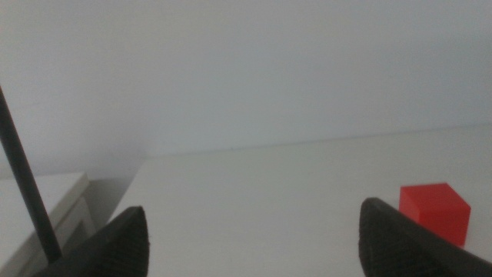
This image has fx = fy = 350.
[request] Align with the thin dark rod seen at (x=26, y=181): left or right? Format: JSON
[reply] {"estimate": "left"}
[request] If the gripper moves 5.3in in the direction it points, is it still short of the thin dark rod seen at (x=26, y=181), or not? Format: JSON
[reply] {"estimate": true}
